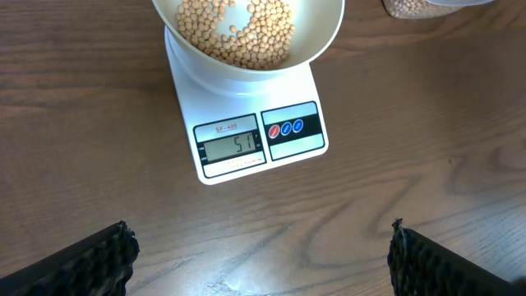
Input: What left-right shift would put the TCP in line with the bowl at (318, 13)?
A: left by 0.05 metres B: right by 0.05 metres
Output: B
Input: What left-right shift would put the TCP in line with the white scale at (255, 122)? Round it.
Output: left by 0.01 metres
Input: For the bowl at (318, 13), give the up-or-down offset from the gripper's boresight in the wrist image.
A: up by 0.08 metres B: down by 0.08 metres
Output: A
Input: how much further forward from fingertips to the white scale at (255, 122)
A: 0.43 metres B: 0.20 metres C: 0.09 metres
Output: B
